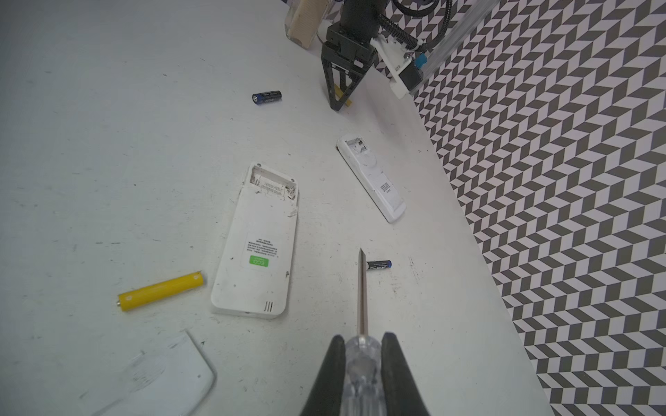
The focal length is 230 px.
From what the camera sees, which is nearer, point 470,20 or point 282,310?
point 282,310

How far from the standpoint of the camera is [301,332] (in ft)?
0.682

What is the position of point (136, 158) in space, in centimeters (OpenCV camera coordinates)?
(-17.6, -4.5, 18.8)

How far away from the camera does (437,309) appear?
34.6 centimetres

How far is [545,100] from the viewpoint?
489 mm

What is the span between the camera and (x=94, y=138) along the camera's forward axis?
0.578 ft

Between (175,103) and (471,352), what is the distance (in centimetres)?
47.7

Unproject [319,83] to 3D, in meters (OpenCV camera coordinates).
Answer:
(-0.063, -0.240, 0.439)

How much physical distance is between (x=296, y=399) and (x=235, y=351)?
0.195 feet

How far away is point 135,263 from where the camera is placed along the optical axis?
15.9 centimetres

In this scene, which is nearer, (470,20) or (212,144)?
(212,144)

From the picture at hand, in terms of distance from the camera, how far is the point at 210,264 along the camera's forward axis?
0.188m

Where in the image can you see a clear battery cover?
(155, 375)

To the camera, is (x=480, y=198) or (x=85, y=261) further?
(x=480, y=198)

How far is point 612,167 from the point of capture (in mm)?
407

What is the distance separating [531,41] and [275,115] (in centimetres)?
58.9

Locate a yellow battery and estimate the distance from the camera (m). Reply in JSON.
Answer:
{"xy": [160, 292], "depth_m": 0.154}

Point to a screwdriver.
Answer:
(361,288)

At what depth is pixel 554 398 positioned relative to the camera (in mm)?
433

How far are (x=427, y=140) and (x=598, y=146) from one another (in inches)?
13.94
